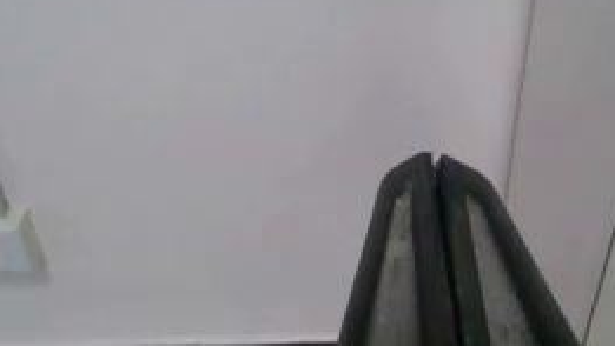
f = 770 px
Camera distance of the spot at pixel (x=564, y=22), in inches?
That's 21.9 inches.
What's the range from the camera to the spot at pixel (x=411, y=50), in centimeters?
Roughly 67.4 centimeters.
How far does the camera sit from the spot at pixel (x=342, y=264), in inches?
Depth: 31.9 inches.
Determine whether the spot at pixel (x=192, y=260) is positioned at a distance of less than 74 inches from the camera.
Yes
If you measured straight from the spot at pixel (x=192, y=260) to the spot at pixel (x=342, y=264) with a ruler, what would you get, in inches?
6.3 inches
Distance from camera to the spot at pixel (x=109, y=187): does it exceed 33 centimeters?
Yes
